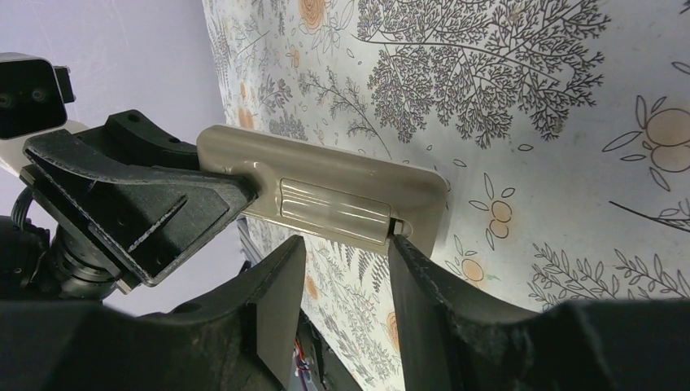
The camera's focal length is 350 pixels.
i need the depth for the spot at (6, 226)
Roughly is fine. Write numbers in words.

twenty-three centimetres

i need the depth for the spot at (318, 248)
Roughly is fine. Write numbers in words.

thirty-four centimetres

i need the depth for the spot at (19, 103)
Roughly is fine. Write numbers in words.

twenty centimetres

